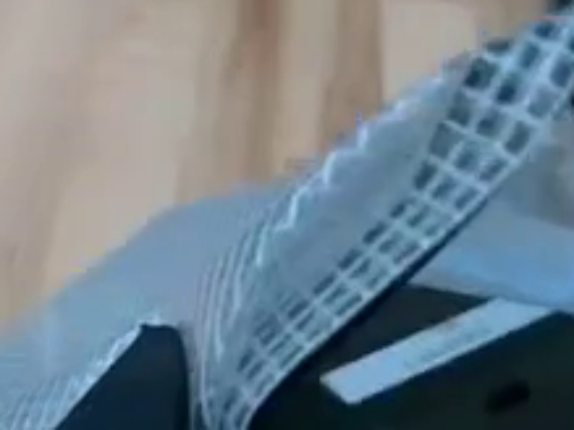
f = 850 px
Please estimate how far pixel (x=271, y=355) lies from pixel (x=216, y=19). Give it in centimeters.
approx. 35.5 centimetres
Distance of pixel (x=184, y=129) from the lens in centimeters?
approx. 37.4 centimetres
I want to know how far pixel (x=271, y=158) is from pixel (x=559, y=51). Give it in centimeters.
approx. 28.2 centimetres
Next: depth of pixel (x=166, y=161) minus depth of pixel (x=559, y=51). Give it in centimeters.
approx. 27.2 centimetres
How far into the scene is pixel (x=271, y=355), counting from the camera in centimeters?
approx. 8.9 centimetres
